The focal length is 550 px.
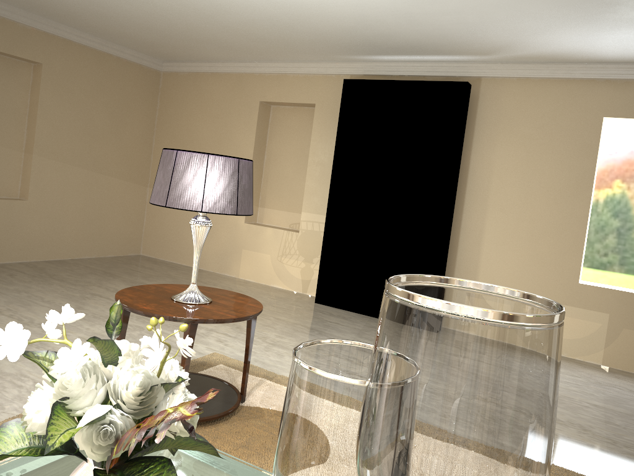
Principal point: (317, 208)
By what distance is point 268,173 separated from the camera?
20.2 feet

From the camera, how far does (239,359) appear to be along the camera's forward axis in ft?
11.0

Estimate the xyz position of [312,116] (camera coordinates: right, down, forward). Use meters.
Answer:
(-0.05, -0.98, 5.89)

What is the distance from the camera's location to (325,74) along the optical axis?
5.56 meters

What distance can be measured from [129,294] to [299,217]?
350 centimetres

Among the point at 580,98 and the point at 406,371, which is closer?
the point at 406,371

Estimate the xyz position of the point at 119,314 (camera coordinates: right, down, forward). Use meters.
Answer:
(-0.41, 0.22, 1.12)

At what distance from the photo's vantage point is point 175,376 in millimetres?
1137

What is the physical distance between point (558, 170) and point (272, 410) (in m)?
3.15

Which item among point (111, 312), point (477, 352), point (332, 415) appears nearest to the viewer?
point (477, 352)

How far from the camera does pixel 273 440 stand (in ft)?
7.65

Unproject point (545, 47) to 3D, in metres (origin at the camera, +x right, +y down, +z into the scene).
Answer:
(1.72, -1.21, 4.12)

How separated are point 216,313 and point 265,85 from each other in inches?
156

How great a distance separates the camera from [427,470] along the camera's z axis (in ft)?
2.08

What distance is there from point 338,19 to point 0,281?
11.3 feet

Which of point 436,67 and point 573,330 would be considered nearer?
point 573,330

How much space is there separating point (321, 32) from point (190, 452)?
13.1 feet

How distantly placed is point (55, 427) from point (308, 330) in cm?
335

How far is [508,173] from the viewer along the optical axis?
4.69 meters

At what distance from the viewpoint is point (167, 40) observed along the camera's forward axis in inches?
217

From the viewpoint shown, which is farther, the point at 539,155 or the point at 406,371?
the point at 539,155

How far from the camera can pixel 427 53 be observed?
15.5 ft

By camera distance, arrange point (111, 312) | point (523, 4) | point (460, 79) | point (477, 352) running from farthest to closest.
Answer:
1. point (460, 79)
2. point (523, 4)
3. point (111, 312)
4. point (477, 352)
